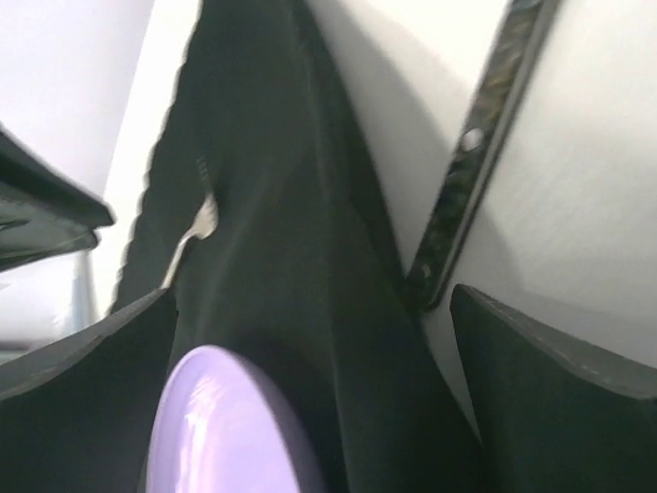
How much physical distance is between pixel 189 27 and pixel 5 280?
641 millimetres

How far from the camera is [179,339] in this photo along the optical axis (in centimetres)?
35.7

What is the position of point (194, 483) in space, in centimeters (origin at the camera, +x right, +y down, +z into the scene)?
(-8.4, 14.8, 30.0)

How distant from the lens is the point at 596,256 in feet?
0.395

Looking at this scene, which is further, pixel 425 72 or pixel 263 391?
pixel 263 391

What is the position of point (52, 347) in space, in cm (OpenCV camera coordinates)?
(-5.7, 2.1, 9.8)

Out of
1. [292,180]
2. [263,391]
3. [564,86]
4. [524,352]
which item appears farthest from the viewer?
[292,180]

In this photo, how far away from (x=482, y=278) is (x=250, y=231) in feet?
0.521

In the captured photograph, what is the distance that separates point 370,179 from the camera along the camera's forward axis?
18.7 cm

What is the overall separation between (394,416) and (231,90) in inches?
9.88

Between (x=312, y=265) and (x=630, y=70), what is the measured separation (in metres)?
0.140

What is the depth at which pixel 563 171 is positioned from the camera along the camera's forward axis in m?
0.130

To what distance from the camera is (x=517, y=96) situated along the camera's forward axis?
14.2 cm

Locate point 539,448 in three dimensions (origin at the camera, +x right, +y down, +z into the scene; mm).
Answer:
(40, 39, 93)

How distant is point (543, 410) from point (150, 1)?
671 millimetres

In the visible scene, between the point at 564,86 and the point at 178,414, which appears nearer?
the point at 564,86

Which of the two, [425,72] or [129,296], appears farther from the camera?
[129,296]

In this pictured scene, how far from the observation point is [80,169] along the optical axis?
2.391ft

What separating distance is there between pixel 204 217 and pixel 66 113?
465 mm

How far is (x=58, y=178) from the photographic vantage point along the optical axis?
0.262 metres

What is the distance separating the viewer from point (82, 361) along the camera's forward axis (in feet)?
0.296

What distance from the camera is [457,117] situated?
0.529 ft

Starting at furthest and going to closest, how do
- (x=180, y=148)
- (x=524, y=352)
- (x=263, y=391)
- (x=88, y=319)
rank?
(x=88, y=319) > (x=180, y=148) > (x=263, y=391) > (x=524, y=352)
